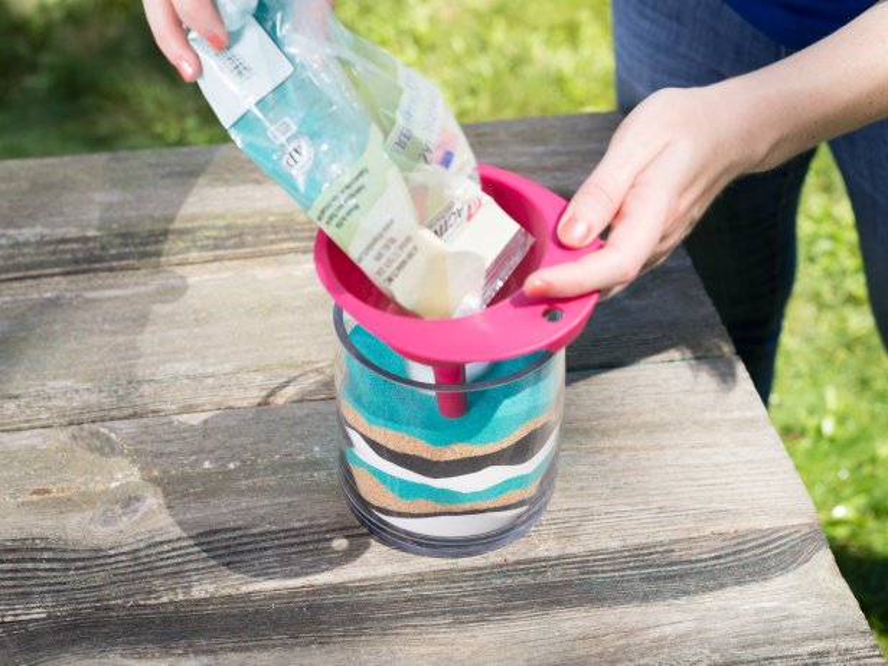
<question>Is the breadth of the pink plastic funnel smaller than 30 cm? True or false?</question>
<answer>true</answer>
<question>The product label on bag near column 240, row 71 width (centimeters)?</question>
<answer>4.5 cm</answer>
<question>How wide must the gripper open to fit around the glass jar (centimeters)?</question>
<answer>11.0 cm</answer>
